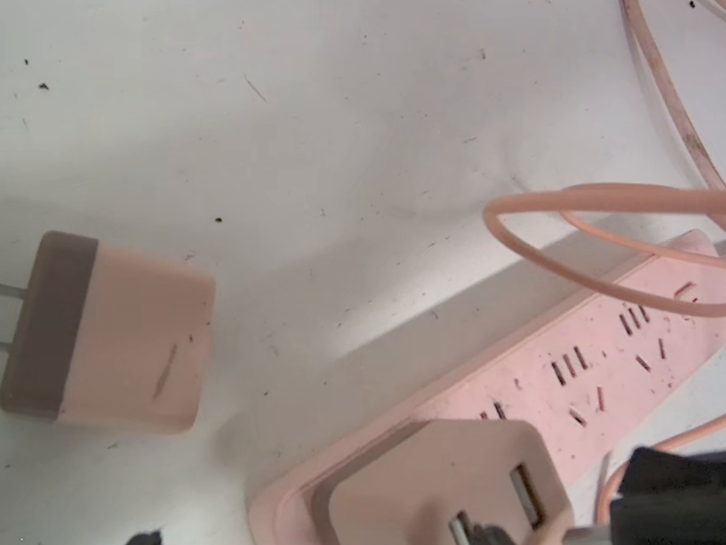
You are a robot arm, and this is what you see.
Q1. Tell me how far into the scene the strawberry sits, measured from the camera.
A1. not in frame

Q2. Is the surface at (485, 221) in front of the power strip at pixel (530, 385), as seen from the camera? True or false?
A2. false

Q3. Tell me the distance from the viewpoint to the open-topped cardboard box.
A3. no open-topped cardboard box visible

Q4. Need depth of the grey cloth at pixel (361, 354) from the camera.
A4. can't see any grey cloth

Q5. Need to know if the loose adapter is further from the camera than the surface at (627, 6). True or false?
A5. false

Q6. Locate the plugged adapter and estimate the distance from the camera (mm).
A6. (407, 529), 113 millimetres

